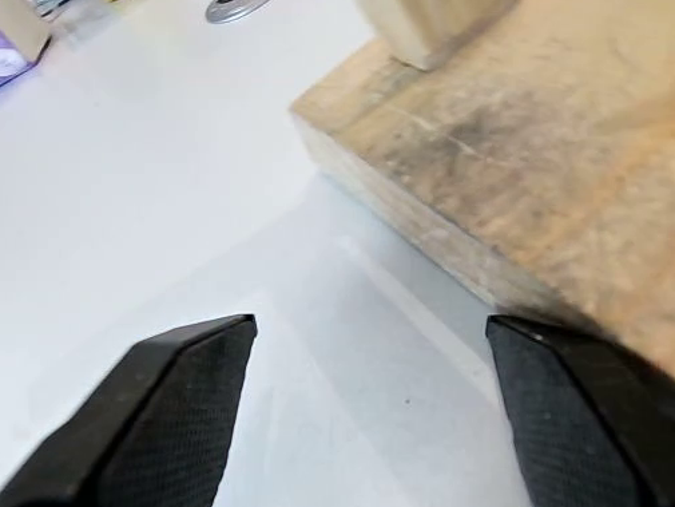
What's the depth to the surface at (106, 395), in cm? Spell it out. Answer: six centimetres
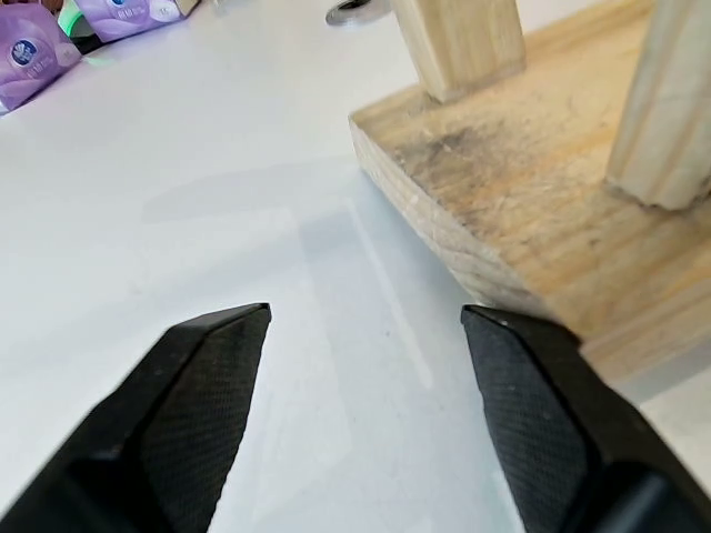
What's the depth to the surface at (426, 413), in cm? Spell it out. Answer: eleven centimetres
